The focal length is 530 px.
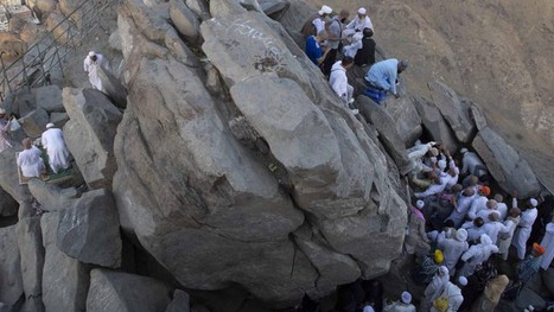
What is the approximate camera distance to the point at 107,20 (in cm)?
1931

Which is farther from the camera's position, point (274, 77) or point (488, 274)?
point (488, 274)

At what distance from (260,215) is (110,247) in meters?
3.00

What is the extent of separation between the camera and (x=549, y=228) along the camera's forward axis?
12367 millimetres

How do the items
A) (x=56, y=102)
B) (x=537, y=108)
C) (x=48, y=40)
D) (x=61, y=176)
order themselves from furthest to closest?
(x=537, y=108), (x=48, y=40), (x=56, y=102), (x=61, y=176)

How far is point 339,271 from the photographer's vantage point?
9.88m

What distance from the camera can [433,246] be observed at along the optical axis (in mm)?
11749

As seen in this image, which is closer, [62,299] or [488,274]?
[62,299]

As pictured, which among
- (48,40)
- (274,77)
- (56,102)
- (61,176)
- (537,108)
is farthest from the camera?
(537,108)

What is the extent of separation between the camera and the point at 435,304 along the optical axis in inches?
405

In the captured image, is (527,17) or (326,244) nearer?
(326,244)

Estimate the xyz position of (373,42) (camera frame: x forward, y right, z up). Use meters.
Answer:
(14.92, 2.71, 3.22)

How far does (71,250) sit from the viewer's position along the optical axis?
368 inches

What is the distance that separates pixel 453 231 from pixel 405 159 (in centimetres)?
205

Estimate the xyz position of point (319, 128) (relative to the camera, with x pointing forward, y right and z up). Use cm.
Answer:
(849, 68, 44)

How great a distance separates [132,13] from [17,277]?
6.05 metres

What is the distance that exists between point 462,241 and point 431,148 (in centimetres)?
305

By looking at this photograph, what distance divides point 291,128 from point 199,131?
1533 millimetres

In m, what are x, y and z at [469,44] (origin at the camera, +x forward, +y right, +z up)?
(34.26, 12.37, 7.20)

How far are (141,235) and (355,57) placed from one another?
8.32 m

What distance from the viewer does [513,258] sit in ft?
42.7

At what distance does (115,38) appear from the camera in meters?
15.9

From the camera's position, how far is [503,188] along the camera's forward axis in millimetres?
14123
